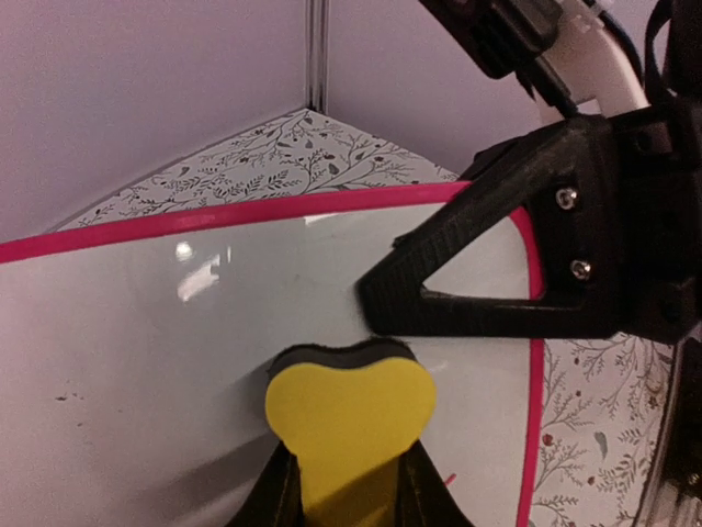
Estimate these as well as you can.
1. Estimate the camera's range to pixel column 524, row 116.
(a) 50.5 inches
(b) 30.3 inches
(c) 84.1 inches
(d) 18.2 inches
d
2. Tell which is farther away: pixel column 643, row 165 or pixel column 551, row 460.
(a) pixel column 551, row 460
(b) pixel column 643, row 165
a
3. checking depth order, pixel column 128, row 210 or pixel column 428, row 191 nearer the camera?
(a) pixel column 428, row 191
(b) pixel column 128, row 210
a
